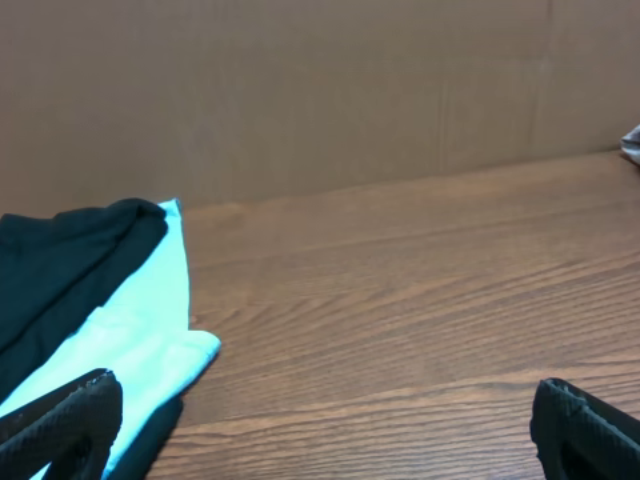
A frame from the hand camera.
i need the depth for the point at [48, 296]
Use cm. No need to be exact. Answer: About 40 centimeters
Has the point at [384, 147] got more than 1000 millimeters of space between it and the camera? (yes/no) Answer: No
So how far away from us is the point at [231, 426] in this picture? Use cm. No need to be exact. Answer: About 29 centimeters
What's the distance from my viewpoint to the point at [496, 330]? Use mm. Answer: About 343 millimeters
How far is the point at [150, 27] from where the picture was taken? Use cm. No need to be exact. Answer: About 49 centimeters
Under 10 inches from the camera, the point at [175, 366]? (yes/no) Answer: No
